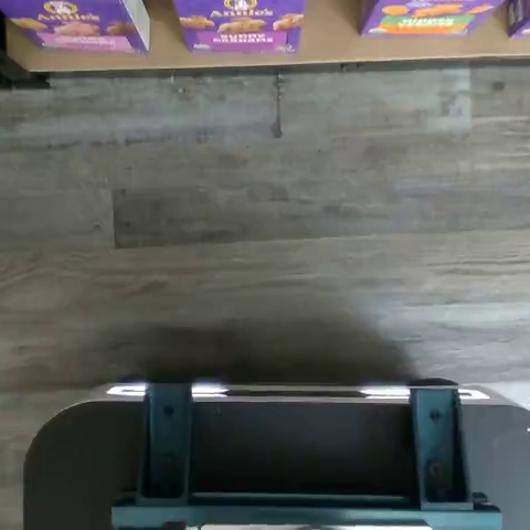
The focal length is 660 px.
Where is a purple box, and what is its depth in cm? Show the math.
Pixel: (237, 27)
Endpoints: (181, 26), (300, 26)
Span in the image = 300 - 181 = 119 px
Actual span ≈ 13.5 cm
Distance from the camera = focal length · actual span / span in the image = 660 · 13.5 / 119 = 74.9 cm
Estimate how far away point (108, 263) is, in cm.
94.1
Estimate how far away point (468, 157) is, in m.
0.925
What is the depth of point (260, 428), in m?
0.616
